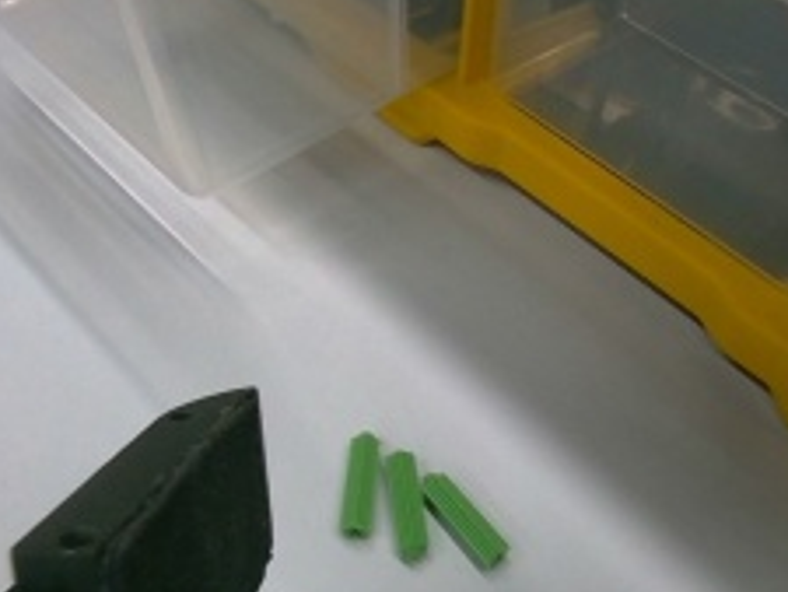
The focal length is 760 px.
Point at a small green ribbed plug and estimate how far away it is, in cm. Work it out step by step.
Position in the image: (457, 513)
Edge pixels: (426, 477), (499, 562)
Size in the image = sqrt((499 - 426)^2 + (562 - 477)^2) = 112 px
Actual size: about 2.6 cm
Distance from the camera = focal length * actual size / size in the image = 760 * 2.6 / 112 = 17.6 cm
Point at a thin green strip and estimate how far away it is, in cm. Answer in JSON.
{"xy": [358, 485], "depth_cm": 17.0}
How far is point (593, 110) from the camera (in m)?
0.204
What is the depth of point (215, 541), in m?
0.082
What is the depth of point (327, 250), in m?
0.215
